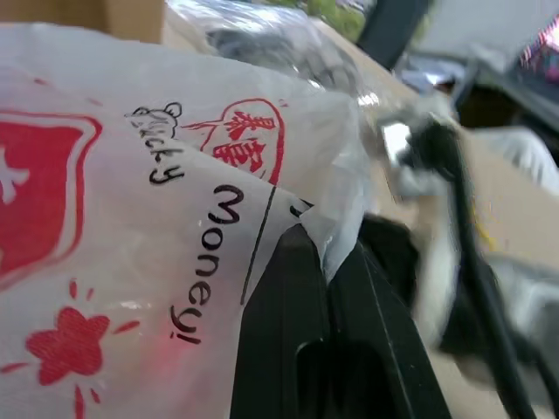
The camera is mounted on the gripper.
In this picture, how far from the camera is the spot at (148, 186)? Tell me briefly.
It's about 0.110 m away.
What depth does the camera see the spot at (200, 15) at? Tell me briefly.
The depth is 0.441 m.
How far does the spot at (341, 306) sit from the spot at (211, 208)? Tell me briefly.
I'd say 0.053 m.
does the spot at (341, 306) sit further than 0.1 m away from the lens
No
